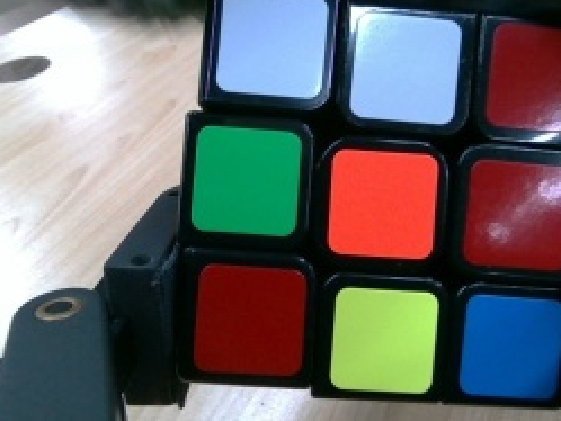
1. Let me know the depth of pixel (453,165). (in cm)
7.6
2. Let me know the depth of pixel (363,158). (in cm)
7.6
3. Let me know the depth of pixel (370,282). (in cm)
7.7
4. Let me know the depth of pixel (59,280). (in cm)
22.9
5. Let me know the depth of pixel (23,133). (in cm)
33.3
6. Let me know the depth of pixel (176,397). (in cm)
8.1
